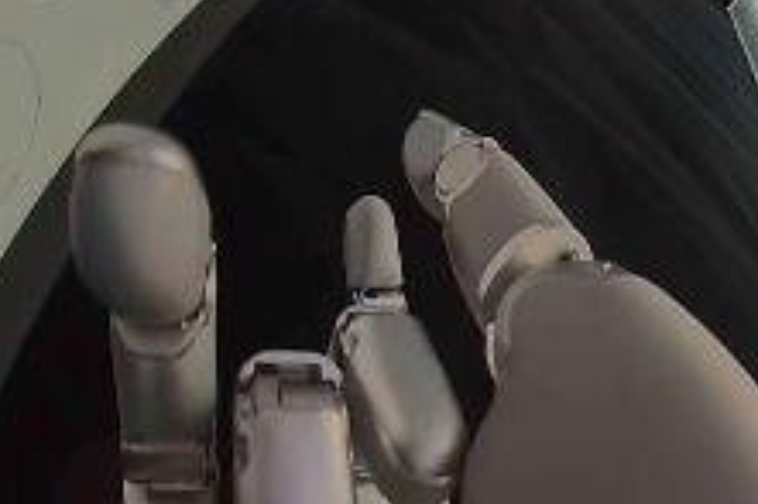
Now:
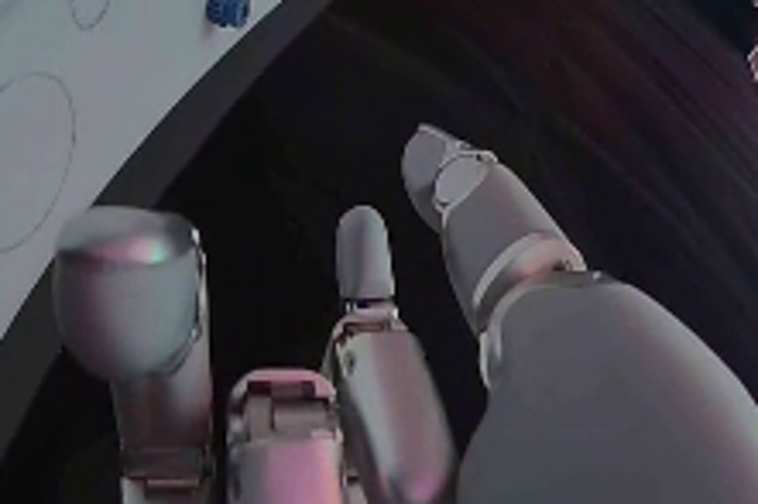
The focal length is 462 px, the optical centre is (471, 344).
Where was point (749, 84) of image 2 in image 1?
[729, 34]
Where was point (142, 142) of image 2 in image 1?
[107, 105]
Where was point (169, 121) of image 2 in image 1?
[134, 85]
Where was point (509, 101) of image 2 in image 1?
[483, 59]
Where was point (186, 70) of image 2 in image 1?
[148, 33]
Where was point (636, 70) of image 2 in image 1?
[612, 23]
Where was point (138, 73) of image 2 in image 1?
[99, 36]
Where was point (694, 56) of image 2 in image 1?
[672, 8]
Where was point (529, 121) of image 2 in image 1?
[505, 78]
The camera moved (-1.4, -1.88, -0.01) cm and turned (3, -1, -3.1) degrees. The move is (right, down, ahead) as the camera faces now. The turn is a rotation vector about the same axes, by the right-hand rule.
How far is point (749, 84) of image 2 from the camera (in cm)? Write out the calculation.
In image 1: (729, 34)
Lens distortion: too large to triangulate
Depth by eye ~ 223.4 cm
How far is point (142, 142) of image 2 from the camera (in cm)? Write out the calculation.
In image 1: (107, 105)
Lens distortion: too large to triangulate
Depth by eye ~ 21.4 cm
